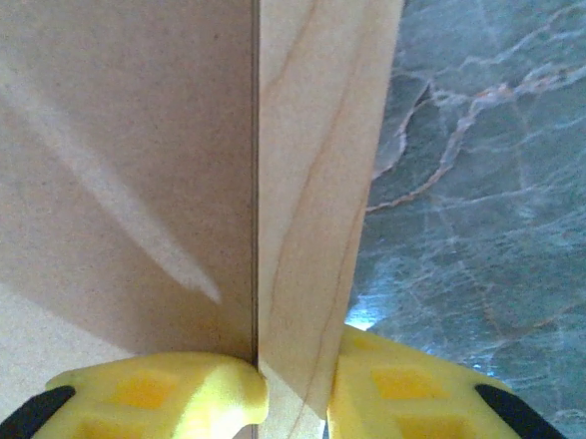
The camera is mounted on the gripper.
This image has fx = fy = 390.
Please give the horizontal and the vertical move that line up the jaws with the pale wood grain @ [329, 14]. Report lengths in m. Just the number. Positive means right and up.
(0.006, 0.072)
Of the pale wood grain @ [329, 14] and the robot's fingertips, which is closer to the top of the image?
the pale wood grain @ [329, 14]
